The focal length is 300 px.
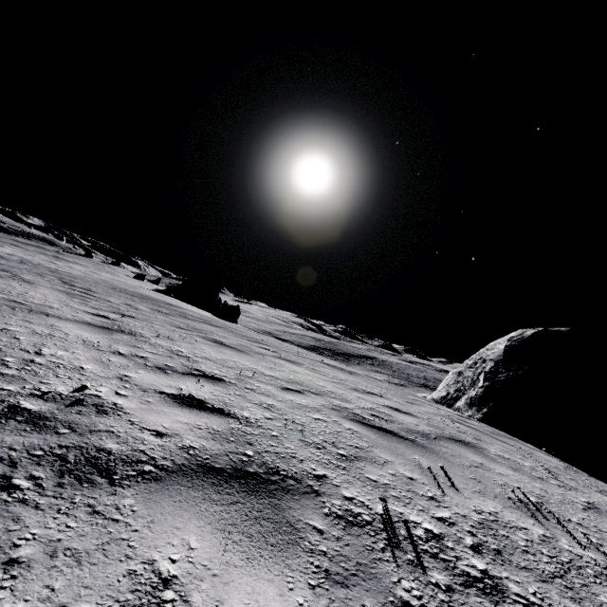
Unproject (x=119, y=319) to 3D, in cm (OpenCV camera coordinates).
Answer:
(-366, 31, 602)

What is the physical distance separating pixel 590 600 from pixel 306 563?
71.5 inches

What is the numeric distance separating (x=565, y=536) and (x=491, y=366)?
9919mm

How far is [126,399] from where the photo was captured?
2.40 m

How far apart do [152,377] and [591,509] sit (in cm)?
517

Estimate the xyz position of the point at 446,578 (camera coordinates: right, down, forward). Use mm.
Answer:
(734, 1413, 1562)

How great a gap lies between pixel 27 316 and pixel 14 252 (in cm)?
2032

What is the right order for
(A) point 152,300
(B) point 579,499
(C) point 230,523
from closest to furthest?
(C) point 230,523 → (B) point 579,499 → (A) point 152,300

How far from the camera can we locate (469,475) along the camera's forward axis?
10.8 ft

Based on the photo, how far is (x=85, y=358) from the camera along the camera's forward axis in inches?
122

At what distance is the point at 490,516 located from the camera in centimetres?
245

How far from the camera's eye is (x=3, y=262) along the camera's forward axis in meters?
10.5

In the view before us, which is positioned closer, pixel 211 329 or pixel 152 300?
pixel 211 329

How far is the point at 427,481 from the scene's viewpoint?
2.73 m

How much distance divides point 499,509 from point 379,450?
3.52ft

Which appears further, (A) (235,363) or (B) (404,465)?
(A) (235,363)

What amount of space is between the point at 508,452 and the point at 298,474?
203 inches

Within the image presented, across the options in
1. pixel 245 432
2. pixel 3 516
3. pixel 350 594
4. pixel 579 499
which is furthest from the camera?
pixel 579 499

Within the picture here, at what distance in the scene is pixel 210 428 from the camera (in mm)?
2361

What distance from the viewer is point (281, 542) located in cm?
142

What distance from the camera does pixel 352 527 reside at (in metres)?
1.71

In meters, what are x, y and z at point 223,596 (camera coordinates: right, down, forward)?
(-0.28, 1.03, 1.07)

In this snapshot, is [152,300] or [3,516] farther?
[152,300]
